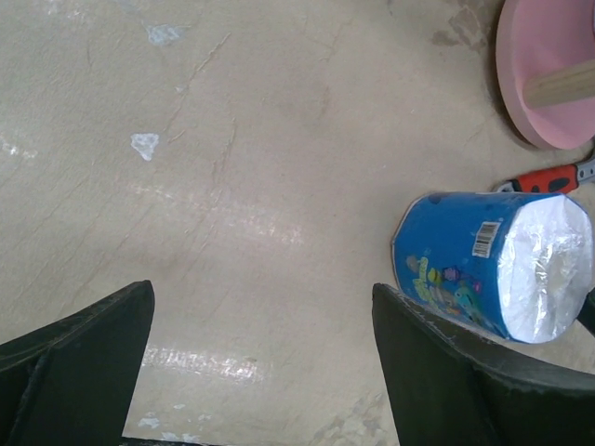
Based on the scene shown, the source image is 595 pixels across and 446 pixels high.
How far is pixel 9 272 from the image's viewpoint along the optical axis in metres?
0.21

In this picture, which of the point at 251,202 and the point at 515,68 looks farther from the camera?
the point at 515,68

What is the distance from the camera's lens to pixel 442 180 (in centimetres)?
37.2

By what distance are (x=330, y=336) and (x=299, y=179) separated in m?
0.13

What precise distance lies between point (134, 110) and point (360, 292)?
0.22 m

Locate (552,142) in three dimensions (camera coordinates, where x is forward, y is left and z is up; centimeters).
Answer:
(40.4, -25.2, 7.9)

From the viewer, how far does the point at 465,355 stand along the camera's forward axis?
0.271ft

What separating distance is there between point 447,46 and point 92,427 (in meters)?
0.39

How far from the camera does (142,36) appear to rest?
0.792ft

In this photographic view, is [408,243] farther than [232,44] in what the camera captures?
Yes

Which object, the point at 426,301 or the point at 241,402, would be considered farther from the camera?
the point at 426,301

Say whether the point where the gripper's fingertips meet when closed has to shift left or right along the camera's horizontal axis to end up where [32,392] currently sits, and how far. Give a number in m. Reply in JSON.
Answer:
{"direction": "left", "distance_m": 0.036}

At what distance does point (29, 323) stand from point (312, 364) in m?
0.20

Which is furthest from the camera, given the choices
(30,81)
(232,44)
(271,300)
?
(271,300)

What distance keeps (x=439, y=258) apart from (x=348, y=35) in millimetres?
184

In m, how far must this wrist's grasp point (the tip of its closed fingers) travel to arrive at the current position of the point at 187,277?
0.13

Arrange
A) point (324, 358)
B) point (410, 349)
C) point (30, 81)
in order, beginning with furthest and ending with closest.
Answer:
point (324, 358) → point (30, 81) → point (410, 349)

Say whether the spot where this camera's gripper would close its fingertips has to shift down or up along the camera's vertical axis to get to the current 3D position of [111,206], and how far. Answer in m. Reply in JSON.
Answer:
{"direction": "up", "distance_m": 0.035}

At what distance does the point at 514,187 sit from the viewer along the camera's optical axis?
1.330ft

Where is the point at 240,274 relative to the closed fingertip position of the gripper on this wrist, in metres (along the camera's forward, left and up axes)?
(0.133, 0.027, -0.011)

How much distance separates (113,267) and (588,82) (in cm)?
38.9

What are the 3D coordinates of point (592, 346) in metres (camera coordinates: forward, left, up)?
(0.516, -0.372, -0.156)

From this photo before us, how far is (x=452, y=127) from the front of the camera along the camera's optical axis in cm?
37.4

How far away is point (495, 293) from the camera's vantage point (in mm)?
260

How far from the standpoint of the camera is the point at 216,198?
26.9 cm

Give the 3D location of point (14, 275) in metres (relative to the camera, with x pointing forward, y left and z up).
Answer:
(0.215, 0.158, -0.029)

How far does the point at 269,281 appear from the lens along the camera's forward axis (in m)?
0.29
